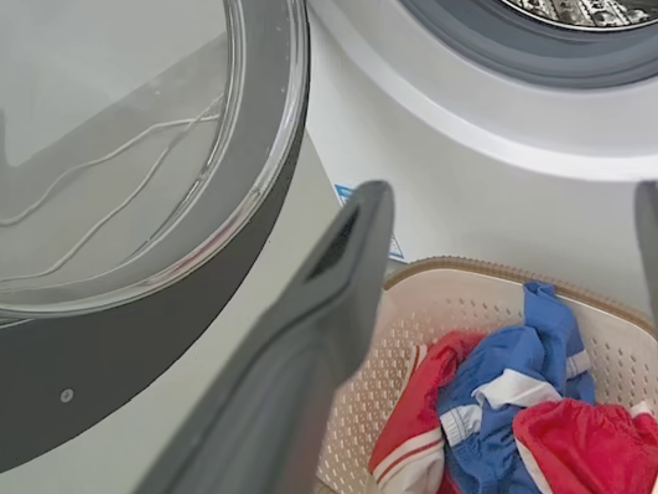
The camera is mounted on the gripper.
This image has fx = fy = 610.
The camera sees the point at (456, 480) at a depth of 21.2 inches.
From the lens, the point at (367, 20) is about 21.5 inches away.
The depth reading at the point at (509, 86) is 19.4 inches.
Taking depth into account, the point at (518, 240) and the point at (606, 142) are 6.5 inches apart.
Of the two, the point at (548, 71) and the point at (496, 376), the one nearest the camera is the point at (548, 71).
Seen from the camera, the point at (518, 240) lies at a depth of 23.7 inches.
